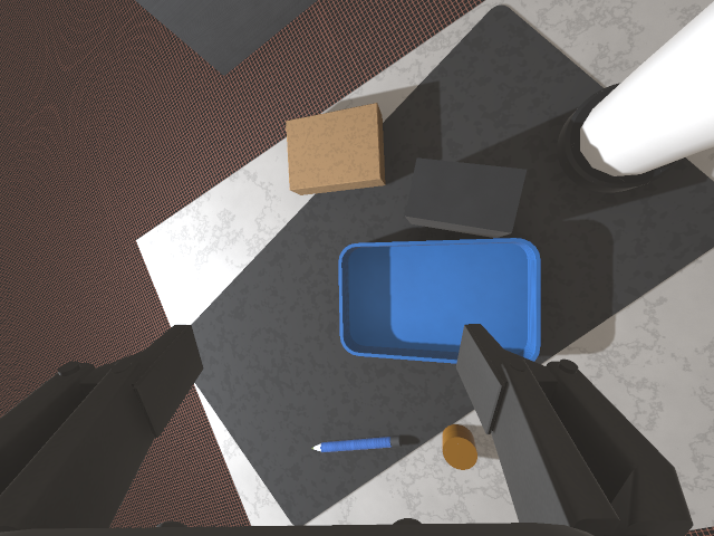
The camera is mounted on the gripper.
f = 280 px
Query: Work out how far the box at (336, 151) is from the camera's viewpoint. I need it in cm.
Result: approximately 30.1cm
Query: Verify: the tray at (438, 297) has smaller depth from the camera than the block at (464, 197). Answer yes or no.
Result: no
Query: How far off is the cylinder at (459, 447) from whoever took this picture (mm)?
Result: approximately 285mm
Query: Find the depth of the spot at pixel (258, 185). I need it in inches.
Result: approximately 14.3in
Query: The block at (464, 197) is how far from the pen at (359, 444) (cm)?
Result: approximately 29.0cm
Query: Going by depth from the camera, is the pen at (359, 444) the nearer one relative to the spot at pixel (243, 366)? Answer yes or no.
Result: yes
